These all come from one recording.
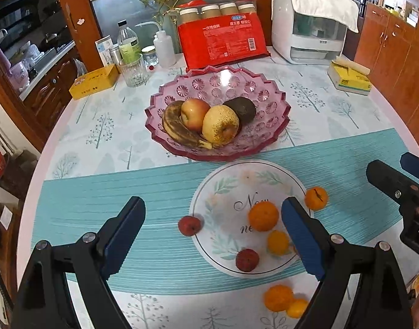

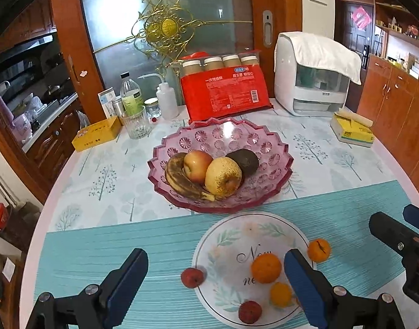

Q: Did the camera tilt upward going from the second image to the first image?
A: No.
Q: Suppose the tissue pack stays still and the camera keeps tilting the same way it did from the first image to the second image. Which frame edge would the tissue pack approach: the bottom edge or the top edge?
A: The bottom edge.
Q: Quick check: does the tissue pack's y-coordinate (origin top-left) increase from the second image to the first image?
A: No.
